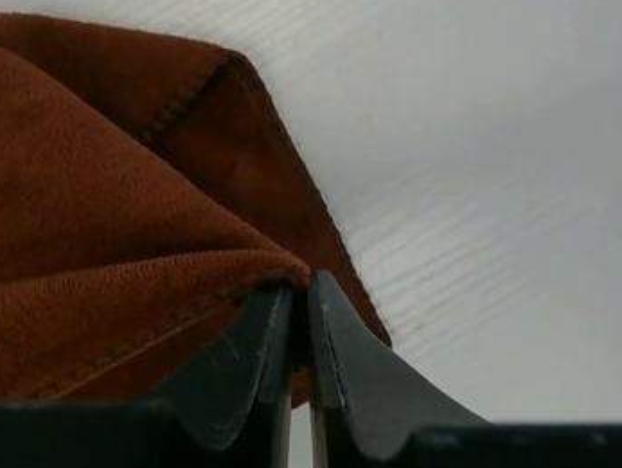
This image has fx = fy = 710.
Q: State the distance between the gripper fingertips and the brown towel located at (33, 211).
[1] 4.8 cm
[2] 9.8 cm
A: 2
